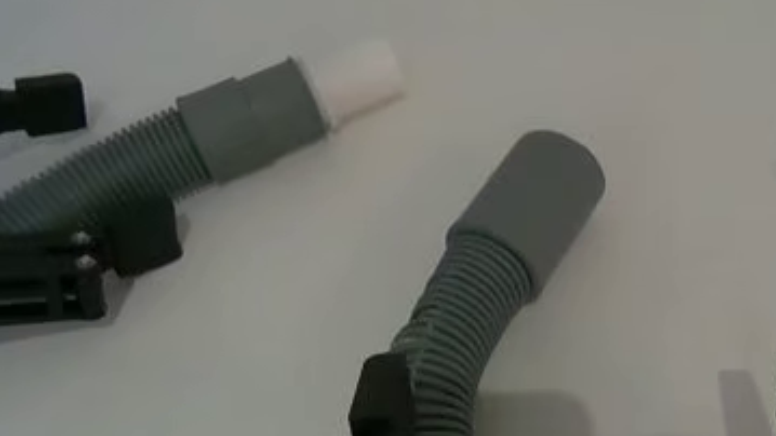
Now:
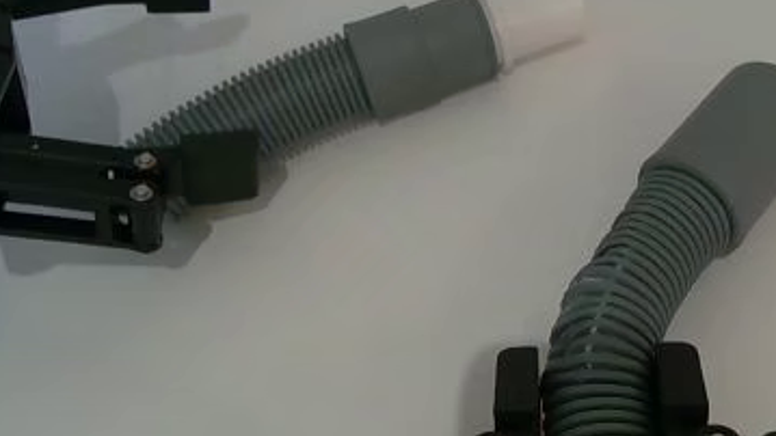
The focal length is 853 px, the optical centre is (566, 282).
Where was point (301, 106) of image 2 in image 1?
[137, 175]
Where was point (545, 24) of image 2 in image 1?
[367, 86]
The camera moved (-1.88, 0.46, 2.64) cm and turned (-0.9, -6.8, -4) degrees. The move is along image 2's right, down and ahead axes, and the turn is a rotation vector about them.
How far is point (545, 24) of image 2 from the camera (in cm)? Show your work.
Same point in image 1: (367, 86)
Lens distortion: small
Corrected for the turn = (367, 86) rotated by (0.9, 6.8, 4) degrees = (485, 66)
Shift in x = 485 − 545 = -60 px
Pixels from centre = 485 − 566 = -81 px
Depth = (focal length × move right − pixels from centre × move ahead) / shift = (853 × (-1.88) − (-81) × 2.64) / (-60) = (-1603.64 − (-213.84)) / (-60) = -1389.8 / (-60) = 23.2 cm
